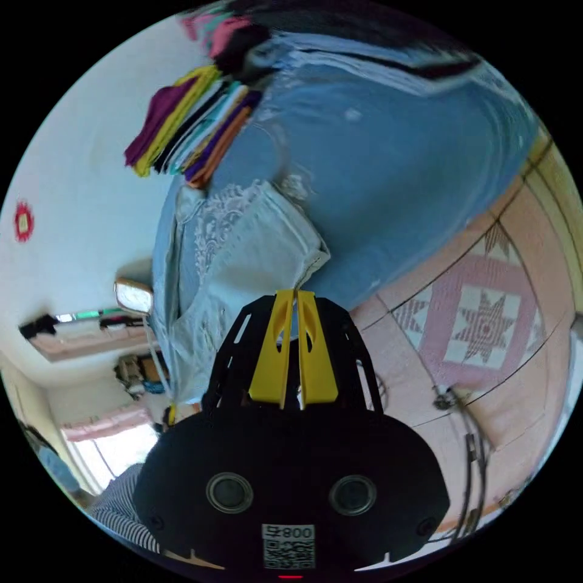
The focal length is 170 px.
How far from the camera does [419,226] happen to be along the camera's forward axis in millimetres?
178

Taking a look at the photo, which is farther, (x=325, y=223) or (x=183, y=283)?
(x=183, y=283)

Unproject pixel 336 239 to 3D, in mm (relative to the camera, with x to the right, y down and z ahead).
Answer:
(63, -87, 246)

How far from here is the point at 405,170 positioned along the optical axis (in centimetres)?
16.7

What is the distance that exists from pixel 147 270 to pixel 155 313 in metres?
0.421

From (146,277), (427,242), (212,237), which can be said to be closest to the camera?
(427,242)

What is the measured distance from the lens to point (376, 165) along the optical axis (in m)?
0.188

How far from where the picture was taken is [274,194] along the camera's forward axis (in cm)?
29.0

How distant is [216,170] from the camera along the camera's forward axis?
0.446 meters

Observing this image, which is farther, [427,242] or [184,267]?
[184,267]

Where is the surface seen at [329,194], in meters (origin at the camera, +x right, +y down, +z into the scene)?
(0.055, -0.165, 0.241)

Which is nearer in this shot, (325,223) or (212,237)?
(325,223)

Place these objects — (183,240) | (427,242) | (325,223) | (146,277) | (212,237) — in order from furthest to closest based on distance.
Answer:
1. (146,277)
2. (183,240)
3. (212,237)
4. (325,223)
5. (427,242)

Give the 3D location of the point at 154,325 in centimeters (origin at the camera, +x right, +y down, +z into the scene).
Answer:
(-150.8, 30.7, 144.6)

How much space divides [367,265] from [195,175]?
1.995 feet

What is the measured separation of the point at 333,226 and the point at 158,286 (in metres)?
1.367

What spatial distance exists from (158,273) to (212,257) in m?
0.915

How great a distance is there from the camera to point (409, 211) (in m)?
0.180

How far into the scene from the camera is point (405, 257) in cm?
20.8

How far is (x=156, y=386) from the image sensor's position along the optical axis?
2.320 m

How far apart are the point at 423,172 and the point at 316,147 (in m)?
0.191

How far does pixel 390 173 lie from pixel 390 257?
124 millimetres

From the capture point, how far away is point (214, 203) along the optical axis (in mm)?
457
